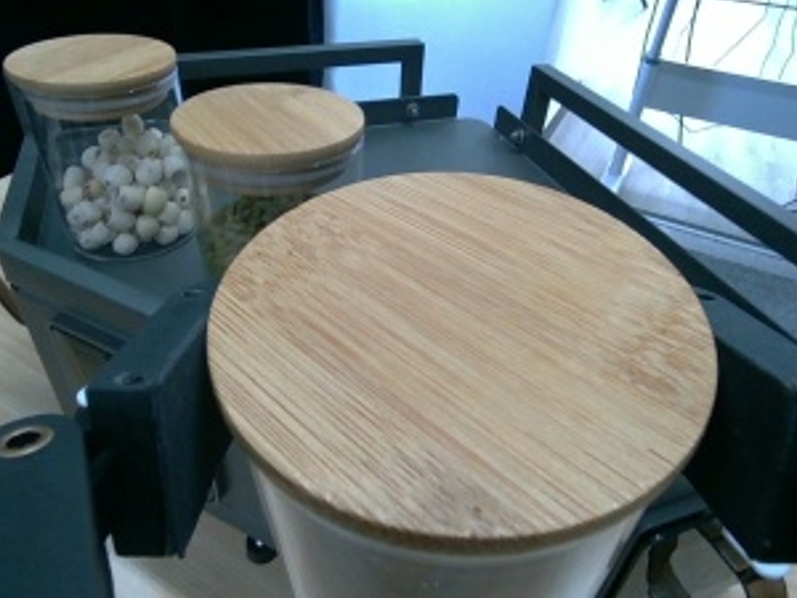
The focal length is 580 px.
Tell me how wide the bamboo lid at (463, 352) is.
1: 81 mm
2: 53 mm
=> 2: 53 mm
Of the jar at (91, 83) and the bamboo lid at (463, 352), which has the smaller depth?
1: the bamboo lid
2: the jar
=> 1: the bamboo lid
